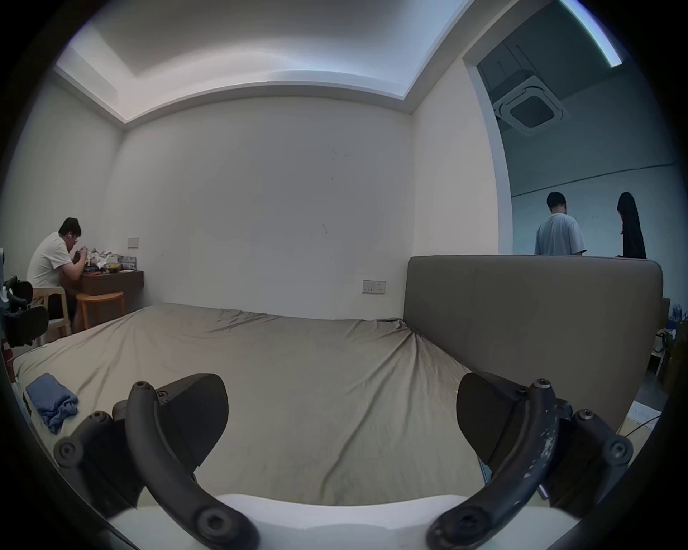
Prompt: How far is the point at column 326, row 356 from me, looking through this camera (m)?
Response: The estimated depth of the point at column 326, row 356 from the camera is 0.853 metres.

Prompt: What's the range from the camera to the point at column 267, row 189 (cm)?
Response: The point at column 267, row 189 lies at roughly 133.2 centimetres from the camera.

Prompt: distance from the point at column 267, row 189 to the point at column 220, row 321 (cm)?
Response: The point at column 267, row 189 and the point at column 220, row 321 are 97.0 centimetres apart.

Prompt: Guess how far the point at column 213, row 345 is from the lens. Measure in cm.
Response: The range from the camera to the point at column 213, row 345 is 79.1 centimetres.

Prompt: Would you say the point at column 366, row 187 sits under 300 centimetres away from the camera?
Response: Yes.

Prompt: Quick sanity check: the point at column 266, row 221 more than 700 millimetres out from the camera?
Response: Yes.

